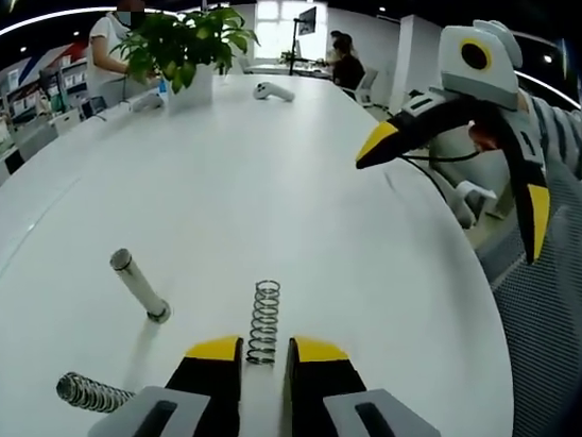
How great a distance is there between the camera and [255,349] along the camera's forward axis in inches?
4.38

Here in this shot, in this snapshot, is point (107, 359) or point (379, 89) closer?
point (107, 359)

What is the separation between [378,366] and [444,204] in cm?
24.6

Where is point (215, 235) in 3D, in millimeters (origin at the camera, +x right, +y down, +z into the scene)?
(-62, 14, 177)

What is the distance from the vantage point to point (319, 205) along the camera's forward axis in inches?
8.68

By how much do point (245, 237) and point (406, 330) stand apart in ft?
0.466

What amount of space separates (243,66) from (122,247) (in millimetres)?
3565

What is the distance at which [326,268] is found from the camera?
16.3 centimetres

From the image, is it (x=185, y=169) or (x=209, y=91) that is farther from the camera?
(x=209, y=91)

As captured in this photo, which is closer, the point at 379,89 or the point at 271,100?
the point at 271,100

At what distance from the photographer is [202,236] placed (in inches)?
6.88

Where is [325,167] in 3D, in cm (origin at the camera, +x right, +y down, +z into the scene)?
(4.5, -6.6, 28.5)

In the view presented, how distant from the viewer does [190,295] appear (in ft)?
0.438

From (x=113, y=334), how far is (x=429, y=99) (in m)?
0.310

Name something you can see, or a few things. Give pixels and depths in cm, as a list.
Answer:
- pin (138, 287): 9.3 cm

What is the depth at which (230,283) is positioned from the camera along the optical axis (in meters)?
0.145

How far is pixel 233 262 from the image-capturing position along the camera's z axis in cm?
15.9

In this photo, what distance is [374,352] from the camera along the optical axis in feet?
0.377
